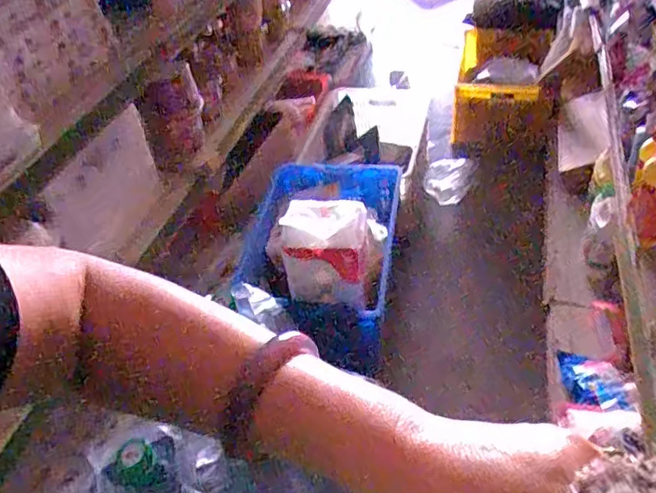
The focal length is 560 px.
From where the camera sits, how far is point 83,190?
1.38 meters

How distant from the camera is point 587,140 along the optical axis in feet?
5.78

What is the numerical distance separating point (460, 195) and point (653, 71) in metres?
0.92

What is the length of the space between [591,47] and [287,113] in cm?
115.5

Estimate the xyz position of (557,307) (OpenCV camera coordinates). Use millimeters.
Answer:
(634, 169, 1537)

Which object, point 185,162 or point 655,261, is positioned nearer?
point 655,261

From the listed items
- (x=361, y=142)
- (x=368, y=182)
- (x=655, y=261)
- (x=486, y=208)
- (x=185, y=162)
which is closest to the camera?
(x=655, y=261)

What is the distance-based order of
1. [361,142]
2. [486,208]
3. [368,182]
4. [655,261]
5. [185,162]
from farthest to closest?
[361,142] > [486,208] > [368,182] > [185,162] > [655,261]

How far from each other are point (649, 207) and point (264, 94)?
4.273ft

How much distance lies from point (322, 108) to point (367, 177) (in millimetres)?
735

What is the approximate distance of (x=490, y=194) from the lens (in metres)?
2.09

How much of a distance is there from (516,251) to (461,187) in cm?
44.7

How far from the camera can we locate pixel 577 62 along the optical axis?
2096mm

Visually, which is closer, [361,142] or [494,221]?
[494,221]

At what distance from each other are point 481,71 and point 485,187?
2.492 ft

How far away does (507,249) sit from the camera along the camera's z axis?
1.87 meters

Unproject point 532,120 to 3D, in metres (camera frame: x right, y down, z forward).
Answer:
(0.791, -0.484, 2.142)

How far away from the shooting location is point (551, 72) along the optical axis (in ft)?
7.08

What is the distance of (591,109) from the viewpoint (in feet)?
5.94

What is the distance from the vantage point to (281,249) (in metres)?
1.33

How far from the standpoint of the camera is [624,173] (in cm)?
134.5

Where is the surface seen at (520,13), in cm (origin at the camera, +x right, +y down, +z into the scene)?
(84.9, -102.8, 245.2)

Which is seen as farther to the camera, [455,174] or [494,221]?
[455,174]
